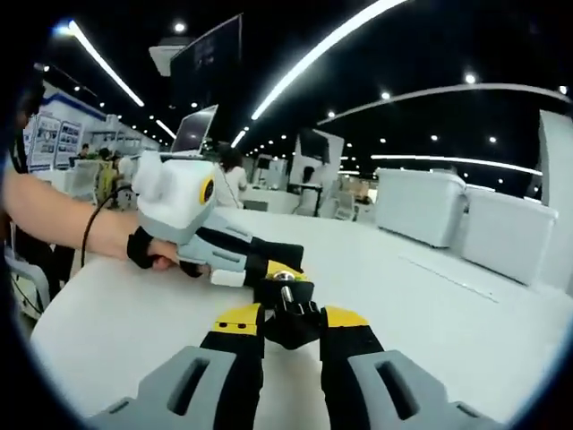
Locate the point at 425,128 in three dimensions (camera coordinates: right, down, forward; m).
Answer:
(2.842, -1.897, 3.043)

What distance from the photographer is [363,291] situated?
0.758 ft

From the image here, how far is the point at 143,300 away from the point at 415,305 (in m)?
0.311

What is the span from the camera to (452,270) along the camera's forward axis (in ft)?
1.081

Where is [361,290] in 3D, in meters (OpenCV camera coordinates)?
(0.092, 0.102, 0.234)

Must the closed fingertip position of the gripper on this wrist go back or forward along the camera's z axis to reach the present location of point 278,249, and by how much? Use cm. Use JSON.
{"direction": "forward", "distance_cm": 7.2}

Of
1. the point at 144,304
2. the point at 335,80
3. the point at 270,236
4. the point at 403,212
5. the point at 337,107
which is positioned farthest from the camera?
the point at 337,107

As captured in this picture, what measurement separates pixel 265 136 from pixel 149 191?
529.1 centimetres

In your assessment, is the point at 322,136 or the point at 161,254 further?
the point at 322,136

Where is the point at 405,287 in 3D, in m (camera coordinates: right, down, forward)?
(0.177, 0.114, 0.250)

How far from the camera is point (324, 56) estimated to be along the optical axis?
2.048 metres

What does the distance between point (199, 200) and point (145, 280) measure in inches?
4.16

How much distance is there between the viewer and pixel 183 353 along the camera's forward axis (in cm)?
4.7

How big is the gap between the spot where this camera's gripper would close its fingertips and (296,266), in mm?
77

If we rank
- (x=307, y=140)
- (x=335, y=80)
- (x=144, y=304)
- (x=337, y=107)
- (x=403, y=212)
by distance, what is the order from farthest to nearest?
1. (x=337, y=107)
2. (x=335, y=80)
3. (x=307, y=140)
4. (x=403, y=212)
5. (x=144, y=304)

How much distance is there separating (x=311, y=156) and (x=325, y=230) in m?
1.604

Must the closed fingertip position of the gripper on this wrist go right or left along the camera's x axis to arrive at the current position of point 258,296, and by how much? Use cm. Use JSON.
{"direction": "left", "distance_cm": 4.2}

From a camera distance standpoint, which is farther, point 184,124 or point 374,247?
point 184,124

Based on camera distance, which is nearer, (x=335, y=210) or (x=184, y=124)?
(x=184, y=124)

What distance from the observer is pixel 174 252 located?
0.496ft

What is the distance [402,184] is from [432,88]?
2724mm

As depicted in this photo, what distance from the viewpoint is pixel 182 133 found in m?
0.802

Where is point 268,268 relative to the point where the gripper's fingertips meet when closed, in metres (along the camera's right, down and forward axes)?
(-0.037, -0.005, 0.049)

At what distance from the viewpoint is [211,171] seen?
0.161 metres

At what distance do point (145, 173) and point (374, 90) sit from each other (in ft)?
11.791

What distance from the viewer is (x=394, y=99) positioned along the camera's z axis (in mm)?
2469

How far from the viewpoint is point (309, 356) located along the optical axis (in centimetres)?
11.1
